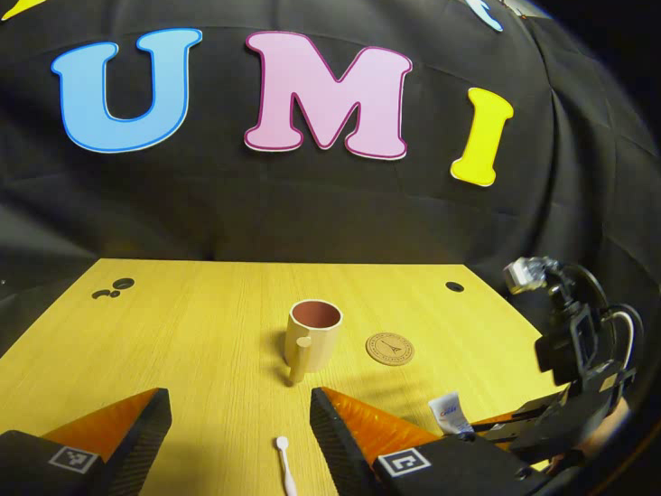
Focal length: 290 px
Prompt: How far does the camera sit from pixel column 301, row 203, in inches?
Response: 25.7 in.

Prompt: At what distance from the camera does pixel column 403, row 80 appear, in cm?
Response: 53.8 cm.

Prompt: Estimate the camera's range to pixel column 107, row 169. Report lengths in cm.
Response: 47.2 cm.

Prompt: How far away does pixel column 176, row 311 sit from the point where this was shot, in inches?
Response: 19.0 in.

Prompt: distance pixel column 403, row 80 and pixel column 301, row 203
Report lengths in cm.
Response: 41.4 cm.

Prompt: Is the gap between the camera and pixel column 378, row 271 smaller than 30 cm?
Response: No.

